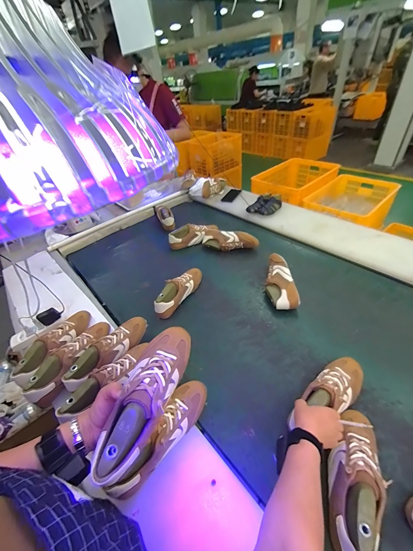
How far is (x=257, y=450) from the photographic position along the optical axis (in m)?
0.561

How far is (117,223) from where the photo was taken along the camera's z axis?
1.393 meters

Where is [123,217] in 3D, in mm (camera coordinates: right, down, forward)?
(-493, -347, 1416)

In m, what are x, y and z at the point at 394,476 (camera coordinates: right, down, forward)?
(0.402, 0.429, 0.508)

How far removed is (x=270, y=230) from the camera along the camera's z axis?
1217mm

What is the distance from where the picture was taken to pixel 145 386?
38.9cm

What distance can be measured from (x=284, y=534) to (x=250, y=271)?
2.638 ft

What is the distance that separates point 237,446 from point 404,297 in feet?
2.462

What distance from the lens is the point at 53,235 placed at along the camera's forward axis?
1294 millimetres

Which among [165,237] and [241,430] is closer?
[241,430]

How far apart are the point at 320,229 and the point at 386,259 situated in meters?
0.296

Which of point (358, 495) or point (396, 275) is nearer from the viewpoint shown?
point (358, 495)

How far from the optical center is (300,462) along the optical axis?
0.382m

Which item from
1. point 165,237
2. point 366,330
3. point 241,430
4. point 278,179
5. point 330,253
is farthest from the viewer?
point 278,179

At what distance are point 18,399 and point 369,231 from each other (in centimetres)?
189.3

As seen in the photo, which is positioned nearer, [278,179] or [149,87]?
[149,87]

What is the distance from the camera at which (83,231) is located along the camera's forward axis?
4.301ft

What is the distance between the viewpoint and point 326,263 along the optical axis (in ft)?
3.359

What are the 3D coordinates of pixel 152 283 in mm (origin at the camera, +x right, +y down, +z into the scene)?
(-230, 33, 1013)

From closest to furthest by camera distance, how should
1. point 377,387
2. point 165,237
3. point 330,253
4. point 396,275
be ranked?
1. point 377,387
2. point 396,275
3. point 330,253
4. point 165,237

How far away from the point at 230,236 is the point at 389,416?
2.667 ft

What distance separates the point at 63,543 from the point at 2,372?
57.26 inches

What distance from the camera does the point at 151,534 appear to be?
1.438ft
